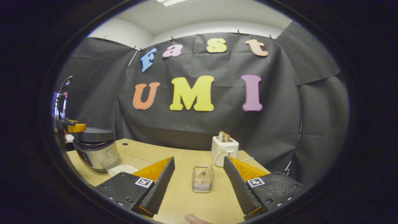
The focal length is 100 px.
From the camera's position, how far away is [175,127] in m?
0.799

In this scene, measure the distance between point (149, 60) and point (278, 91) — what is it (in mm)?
1393

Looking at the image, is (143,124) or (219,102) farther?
(143,124)

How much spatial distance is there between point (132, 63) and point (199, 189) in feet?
5.191

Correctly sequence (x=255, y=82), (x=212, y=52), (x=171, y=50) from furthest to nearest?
(x=171, y=50), (x=212, y=52), (x=255, y=82)

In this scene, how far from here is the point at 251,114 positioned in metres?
0.660

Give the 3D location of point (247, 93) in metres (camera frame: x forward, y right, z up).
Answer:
(0.642, 0.355, 0.226)

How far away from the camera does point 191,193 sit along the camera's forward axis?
0.923 feet

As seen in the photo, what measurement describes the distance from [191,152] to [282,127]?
0.742m

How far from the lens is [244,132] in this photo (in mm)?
702

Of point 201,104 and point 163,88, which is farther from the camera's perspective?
point 163,88

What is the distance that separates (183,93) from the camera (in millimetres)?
790

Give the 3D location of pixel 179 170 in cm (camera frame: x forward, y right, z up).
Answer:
(46.9, -9.5, -28.8)

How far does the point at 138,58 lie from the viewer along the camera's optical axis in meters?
0.934

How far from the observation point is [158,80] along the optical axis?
0.875m

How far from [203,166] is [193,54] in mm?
1015

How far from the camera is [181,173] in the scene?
0.437 m

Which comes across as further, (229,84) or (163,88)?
(163,88)

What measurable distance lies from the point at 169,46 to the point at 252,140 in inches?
55.89

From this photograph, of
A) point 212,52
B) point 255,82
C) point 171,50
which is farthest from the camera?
point 171,50

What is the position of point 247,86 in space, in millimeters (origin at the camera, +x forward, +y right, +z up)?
(639, 361, 286)

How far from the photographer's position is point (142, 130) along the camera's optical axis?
0.877 metres

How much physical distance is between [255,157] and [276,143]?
209 mm
